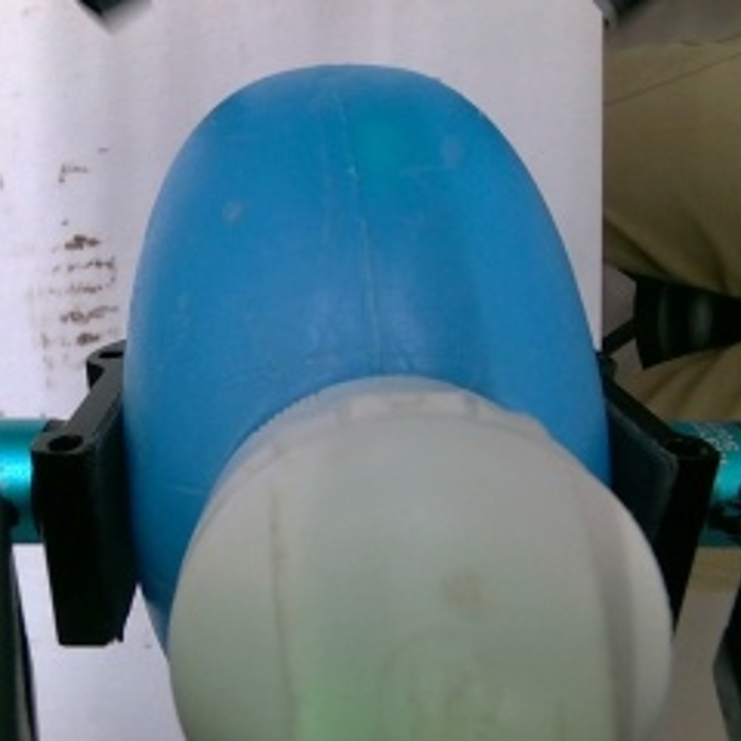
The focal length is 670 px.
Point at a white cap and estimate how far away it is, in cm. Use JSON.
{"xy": [421, 594], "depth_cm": 5.4}
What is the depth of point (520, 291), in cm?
8.2
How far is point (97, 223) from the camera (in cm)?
31.5
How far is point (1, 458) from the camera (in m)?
0.086
